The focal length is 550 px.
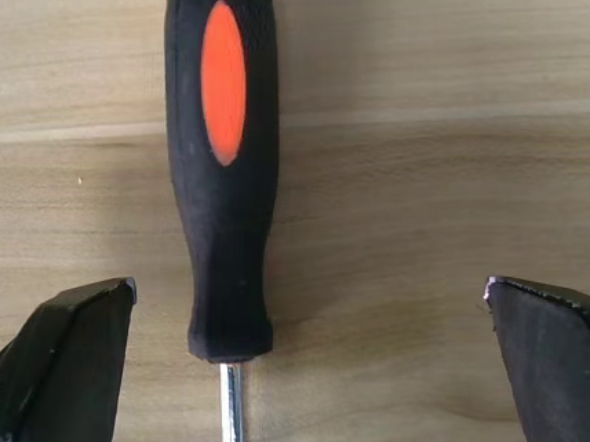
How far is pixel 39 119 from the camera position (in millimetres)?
136

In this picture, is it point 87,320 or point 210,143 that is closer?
point 87,320

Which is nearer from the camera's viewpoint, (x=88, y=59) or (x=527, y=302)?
(x=527, y=302)

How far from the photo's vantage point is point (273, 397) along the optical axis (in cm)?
12.1

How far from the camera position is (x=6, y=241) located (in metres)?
0.131

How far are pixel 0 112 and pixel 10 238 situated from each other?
0.107 feet

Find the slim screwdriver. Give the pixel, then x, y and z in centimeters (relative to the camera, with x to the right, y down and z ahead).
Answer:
(221,181), at (-1.5, -0.8, 11.3)

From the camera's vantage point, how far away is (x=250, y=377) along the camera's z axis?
0.401ft

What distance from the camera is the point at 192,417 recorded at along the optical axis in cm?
12.2

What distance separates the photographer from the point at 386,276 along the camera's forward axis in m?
0.126

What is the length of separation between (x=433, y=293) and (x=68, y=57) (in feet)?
0.353

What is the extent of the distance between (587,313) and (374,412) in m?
0.058

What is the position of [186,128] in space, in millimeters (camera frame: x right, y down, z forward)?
(-23, -19, 114)

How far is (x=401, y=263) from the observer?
0.127 metres

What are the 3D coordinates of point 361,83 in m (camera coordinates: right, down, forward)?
(0.016, -0.033, 0.134)

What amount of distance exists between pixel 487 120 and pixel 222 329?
0.080m

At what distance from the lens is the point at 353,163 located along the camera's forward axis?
0.430ft
